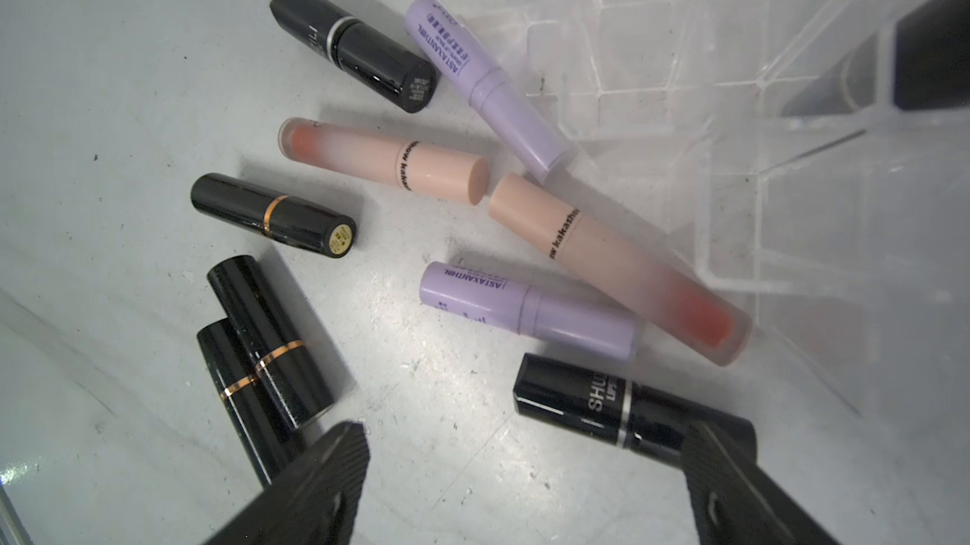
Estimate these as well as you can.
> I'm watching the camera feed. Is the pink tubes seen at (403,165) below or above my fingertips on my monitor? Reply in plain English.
The pink tubes seen at (403,165) appears above the fingertips in the photo.
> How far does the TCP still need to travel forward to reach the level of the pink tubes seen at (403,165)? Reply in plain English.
The remaining forward travel before the fingers are even with the pink tubes seen at (403,165) is 7.7 cm.
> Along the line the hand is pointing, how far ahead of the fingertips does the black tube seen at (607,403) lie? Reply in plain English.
Only counting the approach direction, the black tube seen at (607,403) is forward of the fingertip plane by 2.6 cm.
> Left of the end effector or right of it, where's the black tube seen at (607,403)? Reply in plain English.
From the hand's current position, the black tube seen at (607,403) is to the right.
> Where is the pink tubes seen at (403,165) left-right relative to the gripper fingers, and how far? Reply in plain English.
The TCP must translate sideways to align with the pink tubes seen at (403,165), by 4.7 cm left.
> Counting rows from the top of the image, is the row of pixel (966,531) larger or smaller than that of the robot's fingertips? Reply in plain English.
The row number is larger for pixel (966,531).
